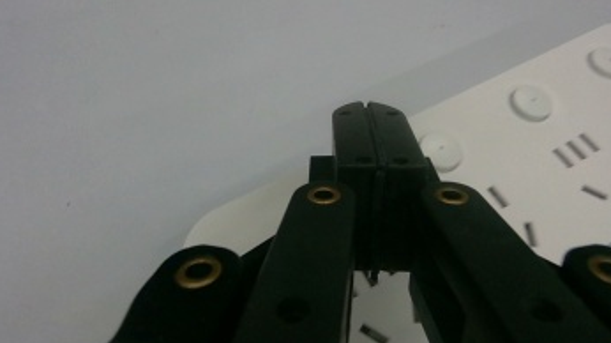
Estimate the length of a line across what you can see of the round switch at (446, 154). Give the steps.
Actual size ≈ 1.5 cm
Edges: (429, 132), (456, 167)
Size in the image = √((456 - 429)² + (167 - 132)²) = 44 px
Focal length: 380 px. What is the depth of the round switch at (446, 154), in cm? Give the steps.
Distance from the camera = focal length × actual size / size in the image = 380 × 1.5 / 44 = 13.0 cm
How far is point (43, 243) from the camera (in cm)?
14.0
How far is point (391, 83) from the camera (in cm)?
18.3
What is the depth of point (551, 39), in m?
0.204
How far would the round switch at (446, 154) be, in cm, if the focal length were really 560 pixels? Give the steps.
Distance from the camera = focal length × actual size / size in the image = 560 × 1.5 / 44 = 19.1 cm
